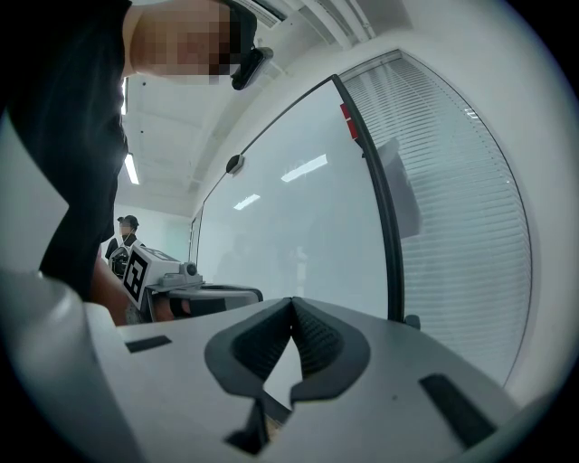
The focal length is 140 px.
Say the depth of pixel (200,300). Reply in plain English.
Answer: It's 12 centimeters away.
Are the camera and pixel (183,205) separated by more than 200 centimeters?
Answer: yes
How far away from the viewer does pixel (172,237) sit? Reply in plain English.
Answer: The camera is 349 centimeters from pixel (172,237).
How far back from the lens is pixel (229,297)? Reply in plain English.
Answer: That's 13 centimeters.
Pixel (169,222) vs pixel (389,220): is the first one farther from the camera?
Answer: yes
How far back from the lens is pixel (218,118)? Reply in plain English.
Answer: 190 centimeters from the camera.
